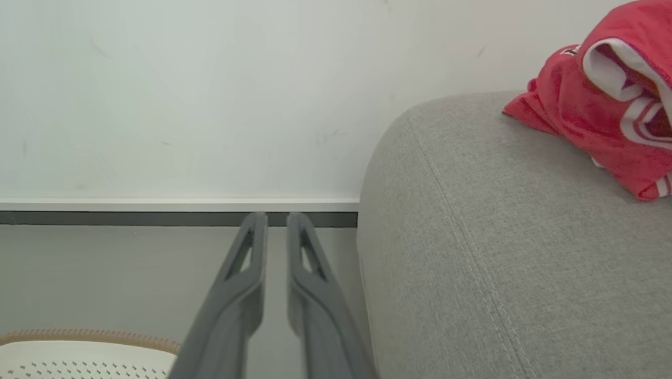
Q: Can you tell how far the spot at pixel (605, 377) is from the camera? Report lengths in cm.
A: 19.3
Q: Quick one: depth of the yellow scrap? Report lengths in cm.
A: can't see any yellow scrap
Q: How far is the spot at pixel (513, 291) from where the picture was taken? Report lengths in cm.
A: 24.5
